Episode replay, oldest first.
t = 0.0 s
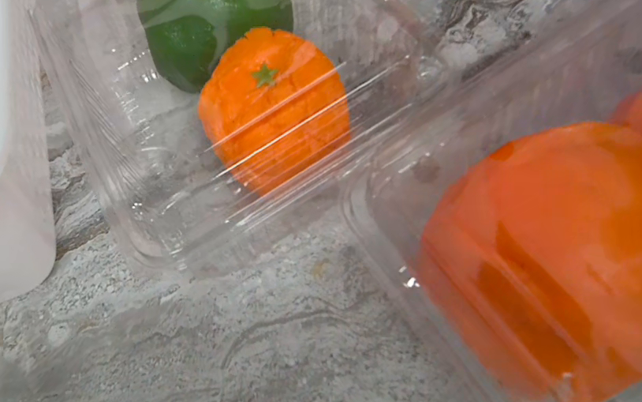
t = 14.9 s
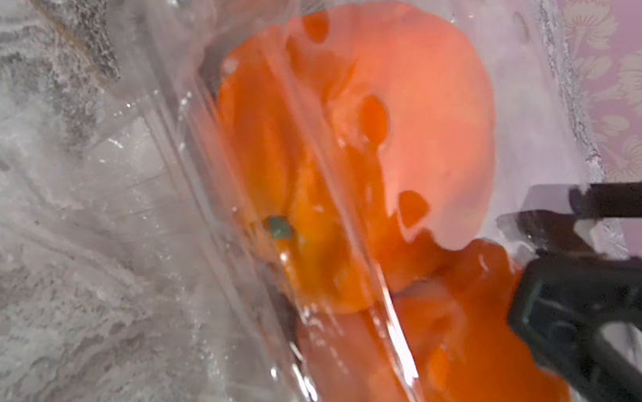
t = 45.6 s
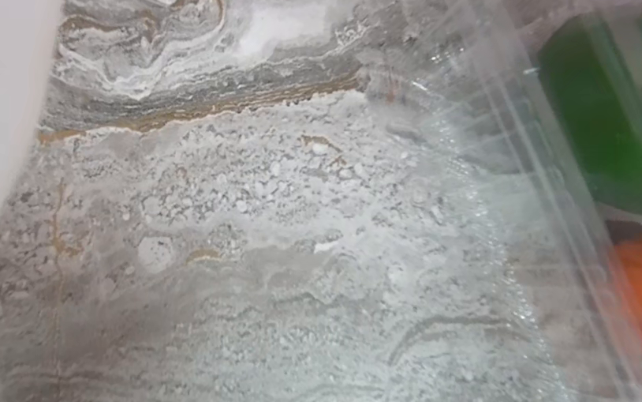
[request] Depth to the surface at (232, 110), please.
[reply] I'd estimate 0.164 metres.
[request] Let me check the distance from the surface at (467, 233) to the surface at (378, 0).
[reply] About 0.081 metres.
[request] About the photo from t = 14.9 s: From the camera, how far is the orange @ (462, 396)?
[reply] Looks like 0.133 metres.
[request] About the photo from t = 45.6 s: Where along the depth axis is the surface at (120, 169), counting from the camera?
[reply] Maybe 0.147 metres.
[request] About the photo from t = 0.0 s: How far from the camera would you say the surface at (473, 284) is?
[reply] I'd estimate 0.168 metres.
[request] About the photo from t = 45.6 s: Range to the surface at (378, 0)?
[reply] Looks like 0.193 metres.
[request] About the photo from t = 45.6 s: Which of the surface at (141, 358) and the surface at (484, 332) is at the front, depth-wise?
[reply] The closer one is the surface at (141, 358).
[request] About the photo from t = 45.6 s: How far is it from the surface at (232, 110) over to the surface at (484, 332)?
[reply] Estimated: 0.106 metres.
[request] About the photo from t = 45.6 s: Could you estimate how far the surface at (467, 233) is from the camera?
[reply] It's 0.193 metres away.
